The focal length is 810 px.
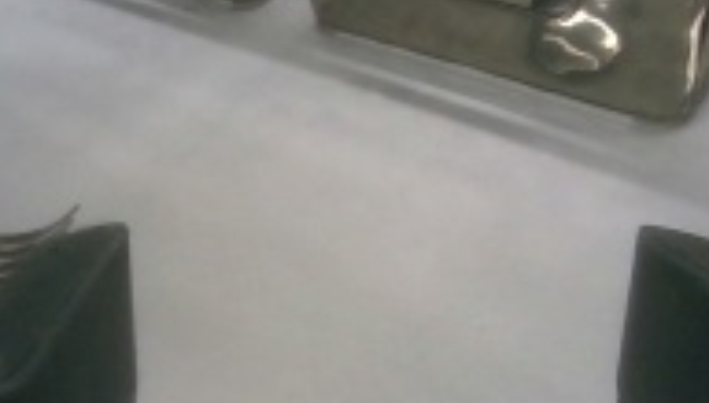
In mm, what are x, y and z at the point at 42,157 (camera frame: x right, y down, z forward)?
(-118, -17, 297)

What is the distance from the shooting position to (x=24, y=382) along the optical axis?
0.065 meters

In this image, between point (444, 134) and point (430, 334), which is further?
point (444, 134)

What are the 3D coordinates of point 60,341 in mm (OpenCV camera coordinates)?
(-28, 13, 73)

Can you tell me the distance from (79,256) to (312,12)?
26.0cm

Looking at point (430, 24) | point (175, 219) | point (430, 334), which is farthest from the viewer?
point (430, 24)

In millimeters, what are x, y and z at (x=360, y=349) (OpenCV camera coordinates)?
(1, 39, 214)

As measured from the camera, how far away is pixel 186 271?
24.5cm

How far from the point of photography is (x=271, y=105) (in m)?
0.295

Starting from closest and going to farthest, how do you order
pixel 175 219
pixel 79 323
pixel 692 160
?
pixel 79 323 → pixel 692 160 → pixel 175 219

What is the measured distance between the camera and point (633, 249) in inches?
8.75

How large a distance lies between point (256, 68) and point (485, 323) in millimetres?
150

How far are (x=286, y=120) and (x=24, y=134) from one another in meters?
0.108

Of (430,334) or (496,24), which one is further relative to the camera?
(496,24)

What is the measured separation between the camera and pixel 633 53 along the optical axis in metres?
0.237

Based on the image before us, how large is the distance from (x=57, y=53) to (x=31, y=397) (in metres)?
0.312

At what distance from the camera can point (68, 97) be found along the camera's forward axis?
12.73 inches

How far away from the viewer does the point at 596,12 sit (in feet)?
0.771

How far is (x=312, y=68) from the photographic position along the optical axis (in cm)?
30.6

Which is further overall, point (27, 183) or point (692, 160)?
point (27, 183)

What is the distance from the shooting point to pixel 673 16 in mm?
224

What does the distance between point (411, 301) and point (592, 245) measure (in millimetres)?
52
